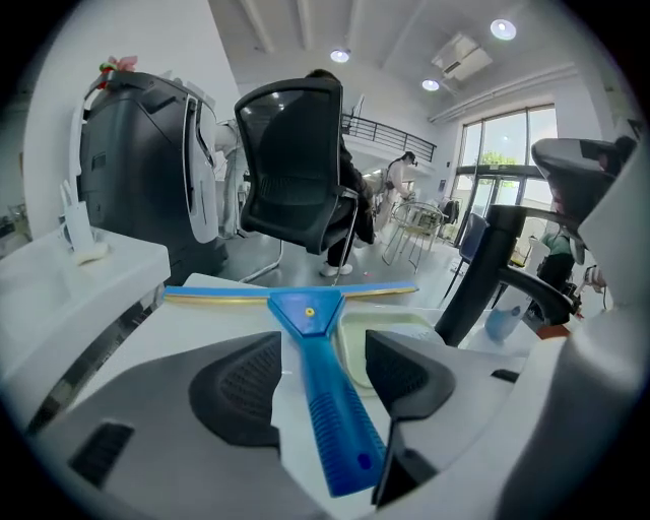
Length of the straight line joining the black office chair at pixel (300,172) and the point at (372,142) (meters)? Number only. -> 6.172
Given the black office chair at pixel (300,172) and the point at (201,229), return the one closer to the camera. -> black office chair at pixel (300,172)
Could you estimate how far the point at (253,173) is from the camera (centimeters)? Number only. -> 64.0
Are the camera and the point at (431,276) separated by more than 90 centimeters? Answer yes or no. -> Yes.
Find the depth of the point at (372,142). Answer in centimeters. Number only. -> 484.6
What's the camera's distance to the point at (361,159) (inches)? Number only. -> 211.4
